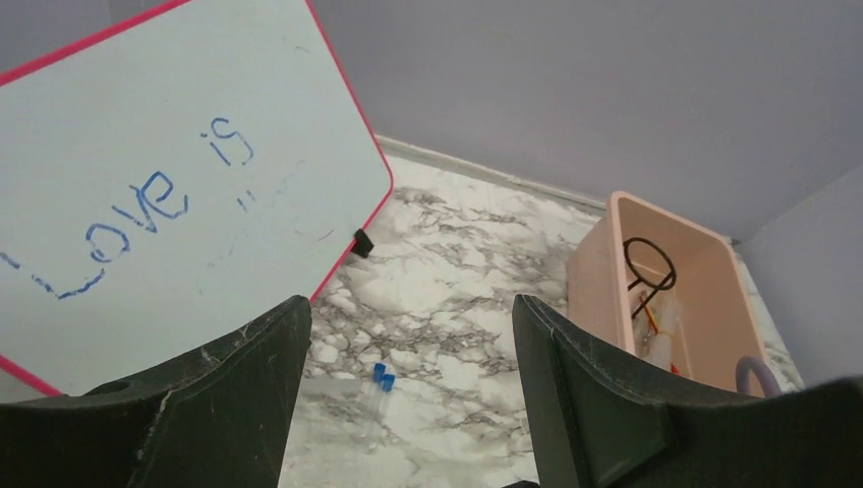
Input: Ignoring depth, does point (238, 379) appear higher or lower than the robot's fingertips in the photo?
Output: lower
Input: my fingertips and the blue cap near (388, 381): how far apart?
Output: 36.6 cm
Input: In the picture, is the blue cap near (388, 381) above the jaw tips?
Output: no
